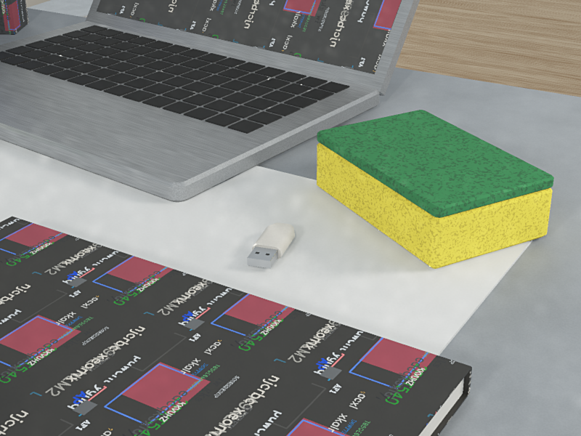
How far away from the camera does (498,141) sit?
619 mm

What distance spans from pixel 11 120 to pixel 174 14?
211mm

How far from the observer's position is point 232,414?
0.35 m

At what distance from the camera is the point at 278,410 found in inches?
13.73

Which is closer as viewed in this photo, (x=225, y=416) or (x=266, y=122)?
(x=225, y=416)

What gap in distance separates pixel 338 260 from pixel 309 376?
0.384 ft

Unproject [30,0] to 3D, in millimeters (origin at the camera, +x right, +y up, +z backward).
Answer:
(-993, 832, -3693)

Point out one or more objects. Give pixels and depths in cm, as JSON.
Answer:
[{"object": "sponge", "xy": [433, 186], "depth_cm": 47.3}]

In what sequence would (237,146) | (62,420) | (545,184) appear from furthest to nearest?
(237,146)
(545,184)
(62,420)

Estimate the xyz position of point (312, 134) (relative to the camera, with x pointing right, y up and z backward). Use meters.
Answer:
(0.014, 0.054, -0.617)

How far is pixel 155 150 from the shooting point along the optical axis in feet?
1.88

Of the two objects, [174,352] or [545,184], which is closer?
[174,352]

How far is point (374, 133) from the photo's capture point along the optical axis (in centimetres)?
53.6

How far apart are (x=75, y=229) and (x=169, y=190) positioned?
0.06 m

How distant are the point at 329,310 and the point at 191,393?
9.7cm

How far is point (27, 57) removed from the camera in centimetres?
74.0

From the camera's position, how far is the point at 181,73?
70.2cm

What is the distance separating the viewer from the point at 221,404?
0.35m
